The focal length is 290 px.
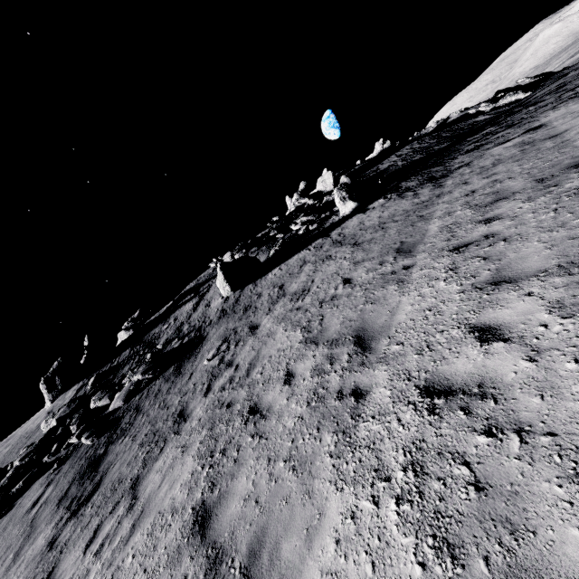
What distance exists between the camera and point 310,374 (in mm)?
6102

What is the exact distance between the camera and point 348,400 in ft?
15.3

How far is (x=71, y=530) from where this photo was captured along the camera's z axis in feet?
24.7

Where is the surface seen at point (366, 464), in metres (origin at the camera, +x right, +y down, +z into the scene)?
(0.90, 2.05, 3.39)

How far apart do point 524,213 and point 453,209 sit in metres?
3.41

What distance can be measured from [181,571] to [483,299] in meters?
5.72

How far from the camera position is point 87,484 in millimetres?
9305

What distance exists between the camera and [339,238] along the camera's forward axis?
15.4 m

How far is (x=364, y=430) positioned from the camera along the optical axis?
3.89 metres

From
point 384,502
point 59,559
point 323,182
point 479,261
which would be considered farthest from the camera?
point 323,182

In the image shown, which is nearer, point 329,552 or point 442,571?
point 442,571

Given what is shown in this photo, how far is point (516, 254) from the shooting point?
15.4ft

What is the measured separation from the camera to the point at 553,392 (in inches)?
102

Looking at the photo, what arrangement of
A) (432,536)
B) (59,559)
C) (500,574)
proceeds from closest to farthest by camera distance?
(500,574), (432,536), (59,559)

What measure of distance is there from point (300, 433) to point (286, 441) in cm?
30

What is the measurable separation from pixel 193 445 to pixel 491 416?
21.1 ft

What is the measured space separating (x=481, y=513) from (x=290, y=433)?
10.3ft

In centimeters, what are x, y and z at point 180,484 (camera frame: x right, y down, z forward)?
(-219, 391, 581)

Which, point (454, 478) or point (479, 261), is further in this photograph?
point (479, 261)

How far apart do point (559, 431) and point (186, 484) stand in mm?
5969

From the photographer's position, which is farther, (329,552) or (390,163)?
(390,163)

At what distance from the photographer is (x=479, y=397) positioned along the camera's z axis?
3.04m

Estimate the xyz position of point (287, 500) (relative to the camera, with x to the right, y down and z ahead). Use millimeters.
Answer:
(-30, 2756, 3777)
